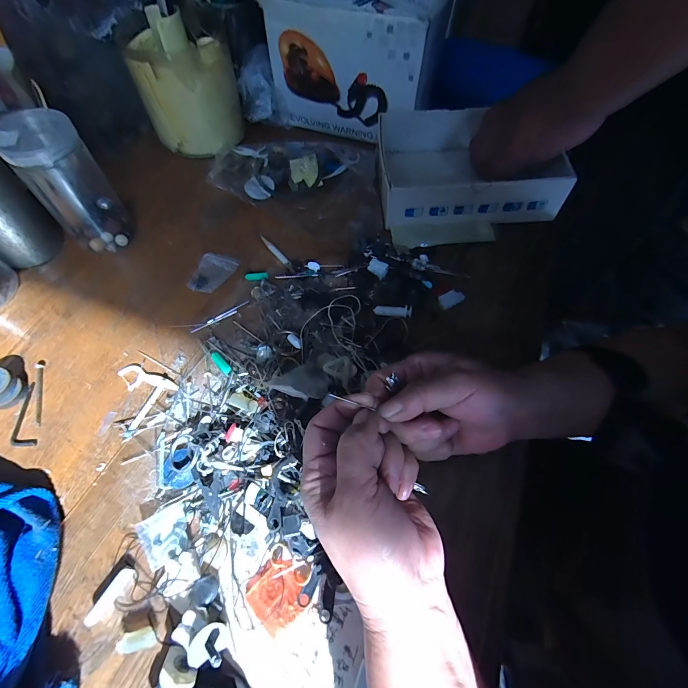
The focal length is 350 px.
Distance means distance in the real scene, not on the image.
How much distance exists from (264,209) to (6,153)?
0.232 m

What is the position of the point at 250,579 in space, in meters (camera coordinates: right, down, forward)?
(-0.066, 0.167, 0.248)

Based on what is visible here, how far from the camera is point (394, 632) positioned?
16.8 centimetres

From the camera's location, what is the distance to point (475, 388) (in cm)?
22.2

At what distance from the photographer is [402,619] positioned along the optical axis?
0.555 ft

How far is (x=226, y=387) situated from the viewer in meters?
0.314

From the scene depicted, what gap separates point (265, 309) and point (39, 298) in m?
0.237

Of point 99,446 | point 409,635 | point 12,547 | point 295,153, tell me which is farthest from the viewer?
point 295,153

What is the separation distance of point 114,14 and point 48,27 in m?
0.087

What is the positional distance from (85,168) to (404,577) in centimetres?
46.8

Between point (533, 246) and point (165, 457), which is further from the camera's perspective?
point (533, 246)

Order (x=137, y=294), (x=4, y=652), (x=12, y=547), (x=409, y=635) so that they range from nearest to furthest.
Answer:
(x=409, y=635) < (x=4, y=652) < (x=12, y=547) < (x=137, y=294)

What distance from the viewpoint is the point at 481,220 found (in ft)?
1.348

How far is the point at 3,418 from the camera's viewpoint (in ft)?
0.995

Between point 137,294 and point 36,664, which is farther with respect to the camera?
point 137,294

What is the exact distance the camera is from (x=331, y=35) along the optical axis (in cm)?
40.1

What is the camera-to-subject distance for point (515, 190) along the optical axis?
0.381 m

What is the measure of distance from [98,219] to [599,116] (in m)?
0.511

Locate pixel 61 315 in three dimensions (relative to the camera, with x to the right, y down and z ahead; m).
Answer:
(-0.287, -0.029, 0.355)

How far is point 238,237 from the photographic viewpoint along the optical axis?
1.350 feet

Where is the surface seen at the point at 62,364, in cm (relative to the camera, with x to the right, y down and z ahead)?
(-26.5, 1.9, 32.8)

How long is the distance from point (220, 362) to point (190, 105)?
0.336 metres

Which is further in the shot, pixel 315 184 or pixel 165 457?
pixel 315 184
